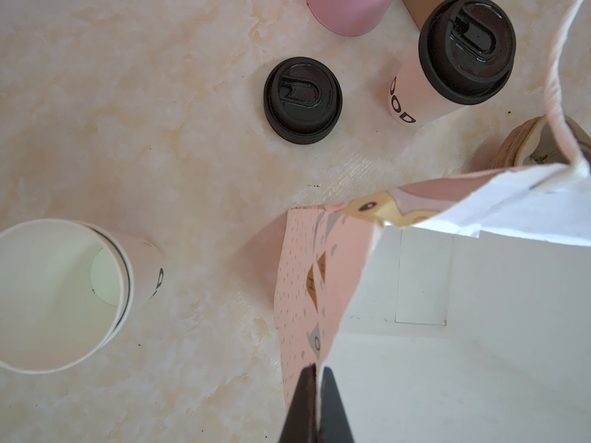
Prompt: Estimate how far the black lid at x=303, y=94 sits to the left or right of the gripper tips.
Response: Left: 0.014m

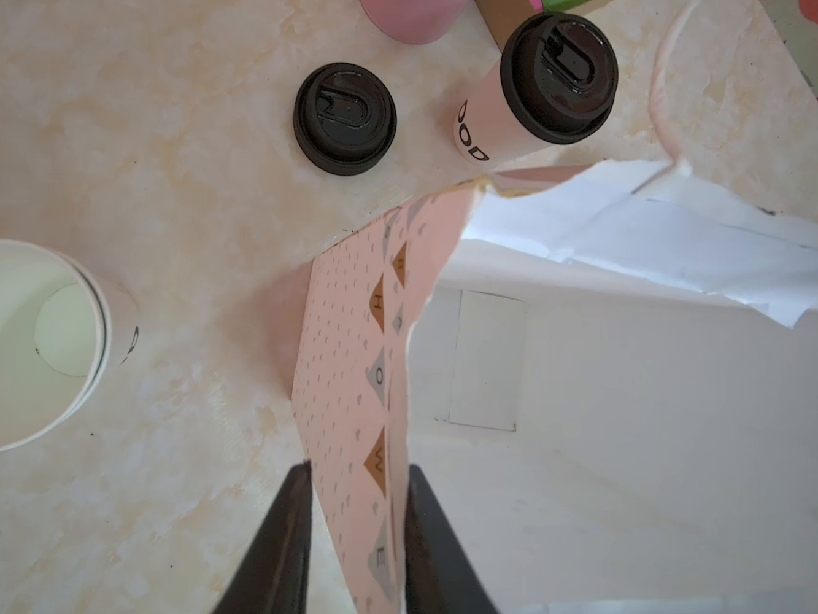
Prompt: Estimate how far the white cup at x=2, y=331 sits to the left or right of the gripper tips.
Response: Left: 0.212m

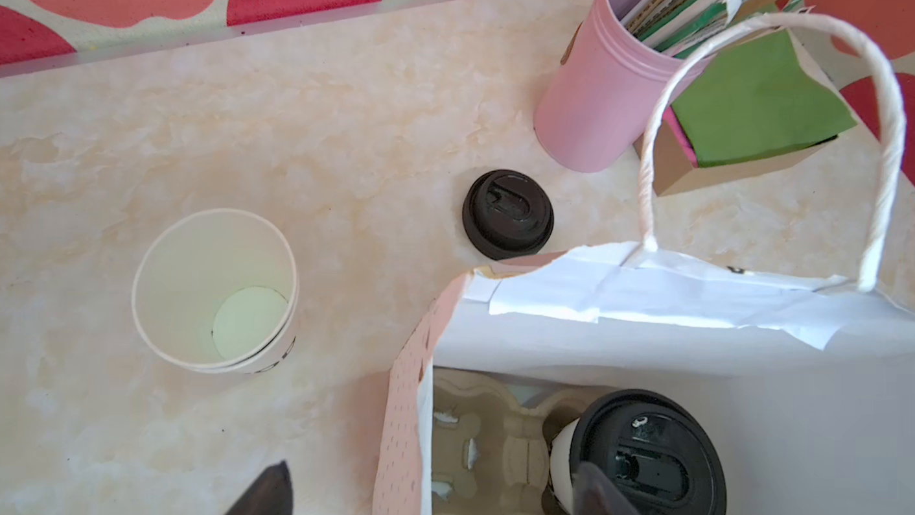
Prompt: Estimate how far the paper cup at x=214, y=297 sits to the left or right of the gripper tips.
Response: Left: 0.164m

